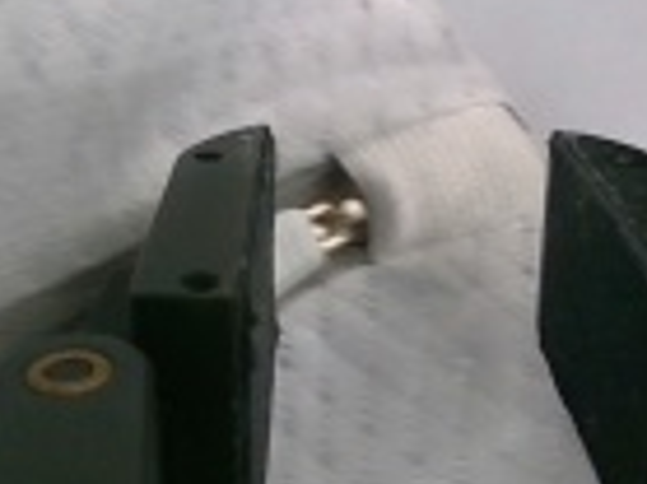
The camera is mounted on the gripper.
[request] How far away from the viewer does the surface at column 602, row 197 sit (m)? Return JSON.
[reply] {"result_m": 0.089}
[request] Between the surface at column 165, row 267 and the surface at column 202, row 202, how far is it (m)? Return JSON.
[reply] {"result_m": 0.013}
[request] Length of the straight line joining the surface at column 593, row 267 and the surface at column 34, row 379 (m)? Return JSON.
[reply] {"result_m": 0.050}
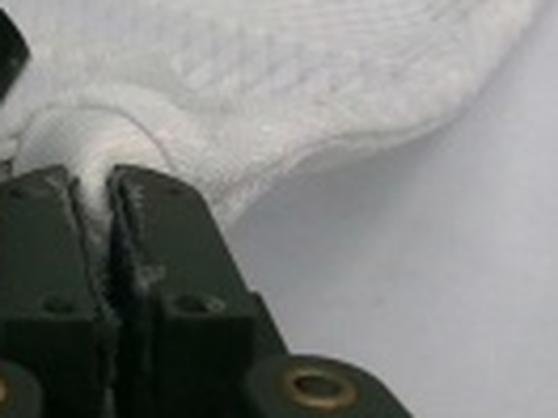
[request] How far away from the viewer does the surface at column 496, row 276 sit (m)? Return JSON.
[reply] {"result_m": 0.198}
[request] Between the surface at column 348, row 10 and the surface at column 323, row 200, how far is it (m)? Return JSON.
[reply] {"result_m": 0.074}
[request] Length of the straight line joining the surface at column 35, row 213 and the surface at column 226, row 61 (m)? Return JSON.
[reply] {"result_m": 0.140}
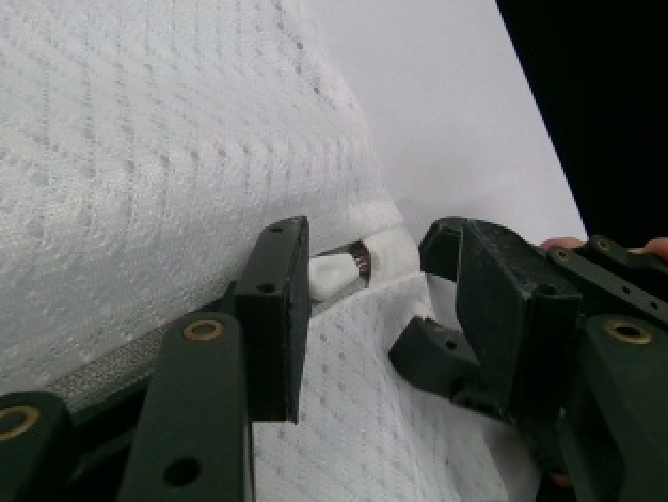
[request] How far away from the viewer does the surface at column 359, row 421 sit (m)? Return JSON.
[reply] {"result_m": 0.118}
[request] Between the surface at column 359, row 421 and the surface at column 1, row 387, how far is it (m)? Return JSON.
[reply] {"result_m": 0.078}
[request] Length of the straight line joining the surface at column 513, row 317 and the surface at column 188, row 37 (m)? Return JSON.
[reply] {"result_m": 0.107}
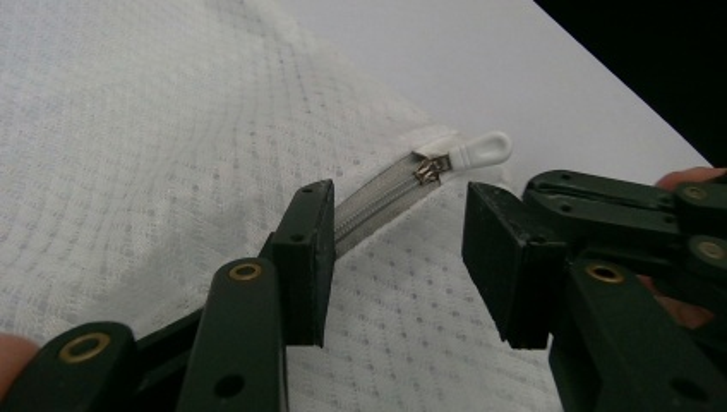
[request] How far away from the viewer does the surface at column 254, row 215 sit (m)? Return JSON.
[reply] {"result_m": 0.139}
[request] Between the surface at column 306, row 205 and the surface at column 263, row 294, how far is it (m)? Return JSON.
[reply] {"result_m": 0.031}
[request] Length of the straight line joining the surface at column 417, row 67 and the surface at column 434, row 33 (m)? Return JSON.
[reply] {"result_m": 0.046}
